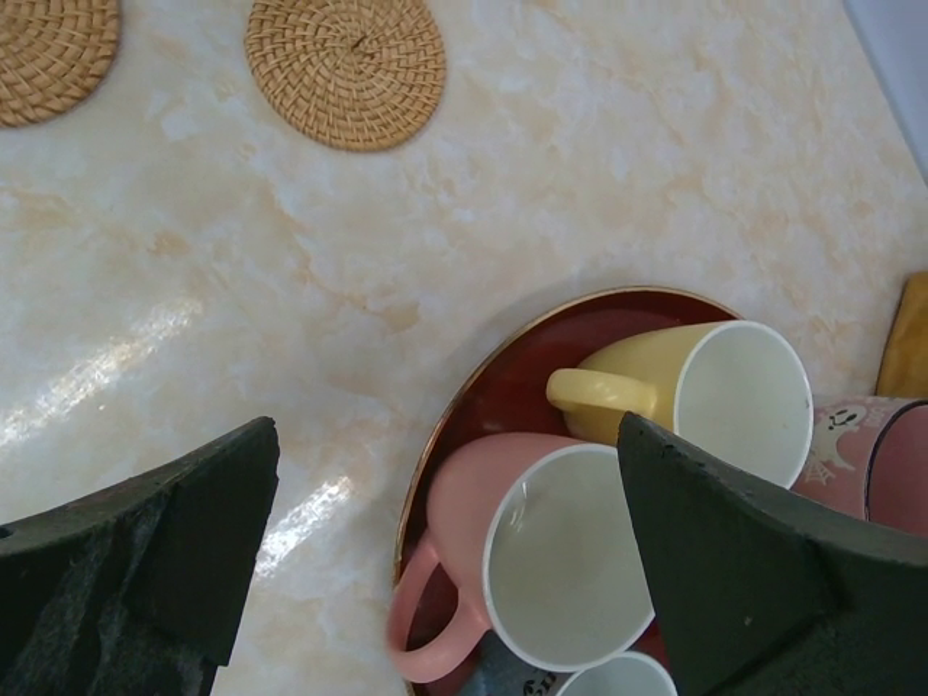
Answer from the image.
If the pale yellow cup at column 725, row 399 and the pink cup at column 551, row 573 are sorted by x with reverse=True, which ends up last, the pink cup at column 551, row 573 or the pale yellow cup at column 725, row 399? the pink cup
If a plate must go to the left of both the pale yellow cup at column 725, row 399 and the pink cup at column 551, row 573 in the image, which one must it go beside, the pale yellow cup at column 725, row 399 or the pink cup at column 551, row 573? the pink cup
